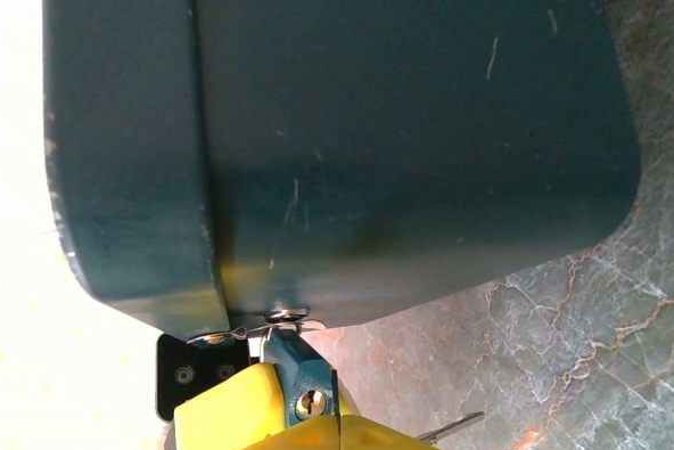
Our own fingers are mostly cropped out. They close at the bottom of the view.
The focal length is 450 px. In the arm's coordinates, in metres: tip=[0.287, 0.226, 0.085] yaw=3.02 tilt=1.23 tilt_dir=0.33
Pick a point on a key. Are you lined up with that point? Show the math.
Key: pixel (335, 391)
Where the gripper would land if it went straight down: (608, 330)
Error right in the image: about -0.015 m
Error up in the image: about -0.009 m
Image right, in the arm's axes = (cos(yaw), sin(yaw)) = (cos(3.02), sin(3.02)) = (-0.993, 0.121)
Image up, in the arm's axes = (-sin(yaw), cos(yaw)) = (-0.121, -0.993)
Move = error right * image right + error up * image up = -0.015 * (-0.993, 0.121) + (-0.009) * (-0.121, -0.993) = (0.016, 0.007) m
Target = tip + move = (0.287, 0.226) + (0.016, 0.007) = (0.303, 0.233) m
Distance to move = sqrt(0.016^2 + 0.007^2) = 0.017 m
Lined up (within 0.02 m)? 0.017 < 0.02, so yes
